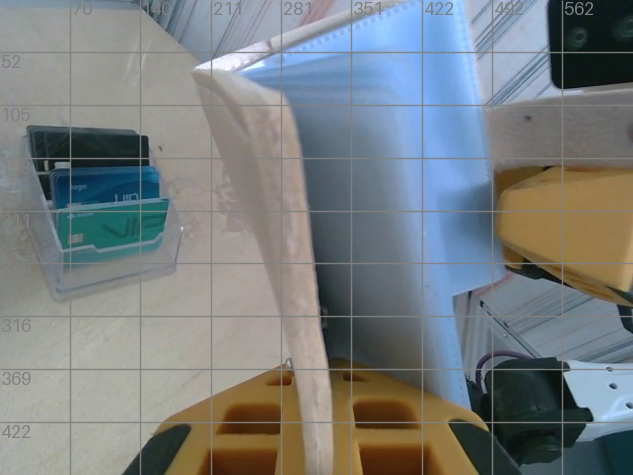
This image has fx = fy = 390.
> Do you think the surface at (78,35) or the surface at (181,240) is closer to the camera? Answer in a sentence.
Of the surface at (78,35) and the surface at (181,240), the shallower in depth is the surface at (181,240).
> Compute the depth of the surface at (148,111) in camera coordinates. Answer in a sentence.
The picture puts the surface at (148,111) at a depth of 497 millimetres.
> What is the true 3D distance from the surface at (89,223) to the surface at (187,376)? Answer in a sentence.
Measured point to point, the surface at (89,223) and the surface at (187,376) are 150 millimetres apart.
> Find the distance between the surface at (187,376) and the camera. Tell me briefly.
The surface at (187,376) is at a depth of 326 millimetres.
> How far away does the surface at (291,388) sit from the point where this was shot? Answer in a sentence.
The z-distance from the camera to the surface at (291,388) is 74 millimetres.
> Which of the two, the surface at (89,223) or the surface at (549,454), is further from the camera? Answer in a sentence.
Comparing the surface at (89,223) with the surface at (549,454), the object at greater depth is the surface at (549,454).
